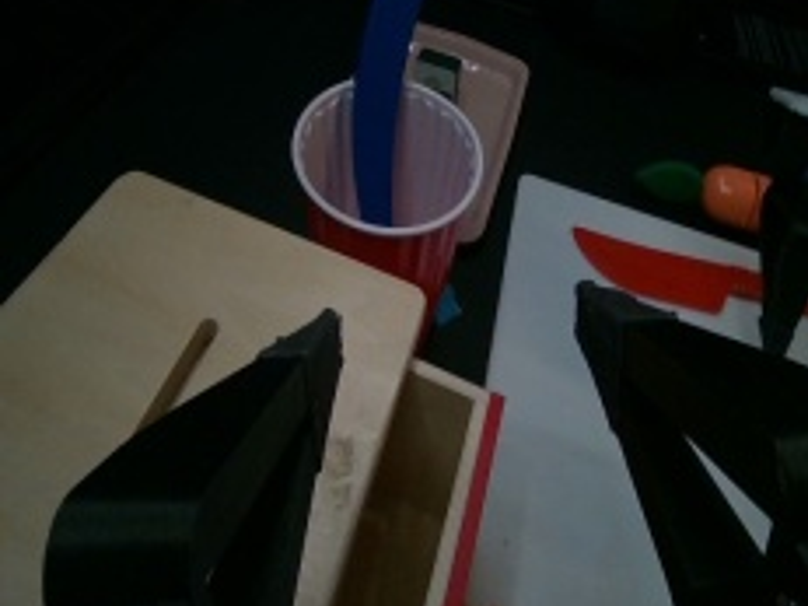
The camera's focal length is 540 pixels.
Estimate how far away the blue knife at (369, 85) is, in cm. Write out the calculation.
Physical span ≈ 2.4 cm
Edges: (353, 83), (398, 89)
Apparent span = sqrt((398 - 353)^2 + (89 - 83)^2) = 45 px
Distance from the camera = focal length * physical span / apparent span = 540 * 2.4 / 45 = 28.8 cm
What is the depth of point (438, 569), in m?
0.172
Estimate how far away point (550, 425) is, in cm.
31.0
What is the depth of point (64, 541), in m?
0.069
